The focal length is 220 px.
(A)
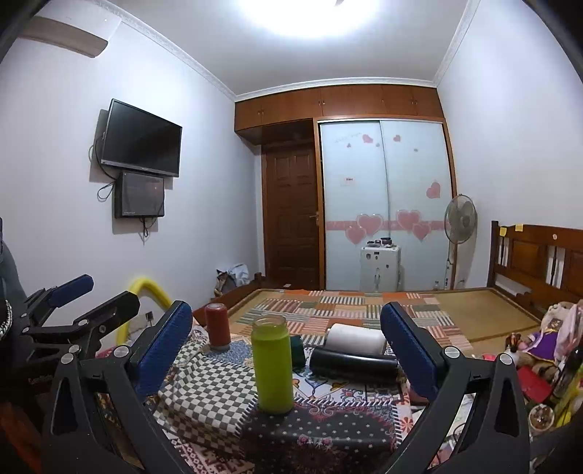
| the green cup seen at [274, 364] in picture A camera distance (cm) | 30 |
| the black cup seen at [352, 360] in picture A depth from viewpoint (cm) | 39 |
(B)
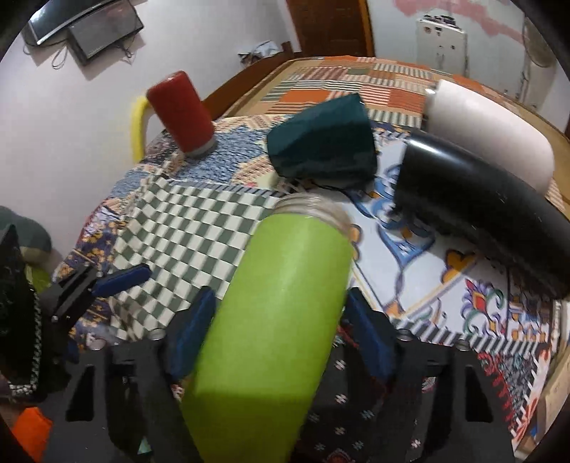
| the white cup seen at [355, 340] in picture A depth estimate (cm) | 45 |
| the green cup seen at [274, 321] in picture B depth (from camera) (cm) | 8 |
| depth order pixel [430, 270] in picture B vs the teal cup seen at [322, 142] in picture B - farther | teal cup seen at [322, 142] in picture B |
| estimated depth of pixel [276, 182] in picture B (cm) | 21 |
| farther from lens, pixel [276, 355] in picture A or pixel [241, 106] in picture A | pixel [241, 106] in picture A |
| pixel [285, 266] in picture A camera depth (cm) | 317 |
